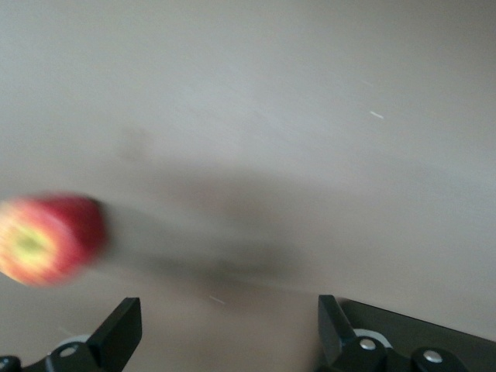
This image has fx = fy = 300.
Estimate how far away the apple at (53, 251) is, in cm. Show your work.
Actual span ~ 6.5 cm
Edge pixels: (53, 194), (53, 284)
Apparent span = 284 - 194 = 90 px
Distance from the camera = focal length * actual span / apparent span = 300 * 6.5 / 90 = 21.7 cm
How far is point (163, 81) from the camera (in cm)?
25.2
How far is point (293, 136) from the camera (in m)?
0.260
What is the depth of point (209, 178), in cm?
26.4
